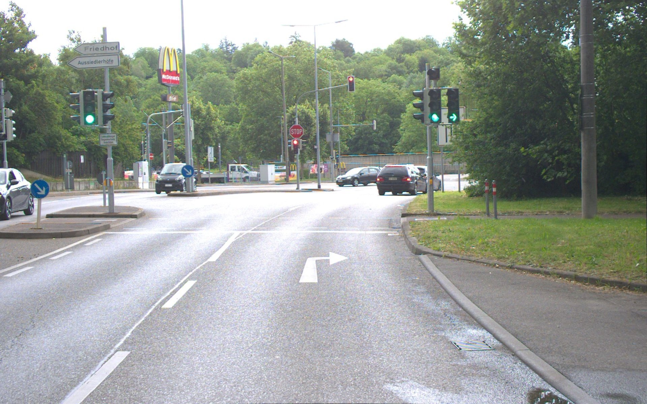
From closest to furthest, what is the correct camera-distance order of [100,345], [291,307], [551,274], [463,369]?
[463,369] < [100,345] < [291,307] < [551,274]

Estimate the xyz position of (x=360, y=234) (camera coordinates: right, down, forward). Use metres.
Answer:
(0.84, 0.80, 25.05)

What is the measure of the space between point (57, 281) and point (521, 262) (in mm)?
6524

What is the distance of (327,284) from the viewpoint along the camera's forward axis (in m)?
15.4

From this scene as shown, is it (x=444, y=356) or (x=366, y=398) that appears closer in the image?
(x=366, y=398)

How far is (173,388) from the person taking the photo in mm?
8431

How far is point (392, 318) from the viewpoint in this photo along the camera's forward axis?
12347 millimetres

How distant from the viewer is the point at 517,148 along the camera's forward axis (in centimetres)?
3920

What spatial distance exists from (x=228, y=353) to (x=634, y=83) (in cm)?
2806

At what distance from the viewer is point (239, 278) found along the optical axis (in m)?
16.2

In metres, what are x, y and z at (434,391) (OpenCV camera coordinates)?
(0.83, 1.42, 8.51)

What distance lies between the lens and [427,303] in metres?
13.7

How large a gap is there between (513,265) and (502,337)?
5.69 meters

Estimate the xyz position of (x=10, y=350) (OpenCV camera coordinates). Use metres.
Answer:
(-2.67, 1.31, 9.92)

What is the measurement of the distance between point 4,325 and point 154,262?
7094mm

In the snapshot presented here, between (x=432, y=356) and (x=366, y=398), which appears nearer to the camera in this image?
(x=366, y=398)

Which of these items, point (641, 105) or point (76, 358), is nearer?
point (76, 358)

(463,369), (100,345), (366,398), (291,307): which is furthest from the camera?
(291,307)

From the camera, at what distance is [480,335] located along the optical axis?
36.2 ft

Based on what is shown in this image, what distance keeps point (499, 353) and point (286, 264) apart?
830cm

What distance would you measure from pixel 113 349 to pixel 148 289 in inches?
188

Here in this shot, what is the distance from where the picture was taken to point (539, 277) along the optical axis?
15.4 m

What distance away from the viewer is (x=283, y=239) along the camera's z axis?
23401 millimetres
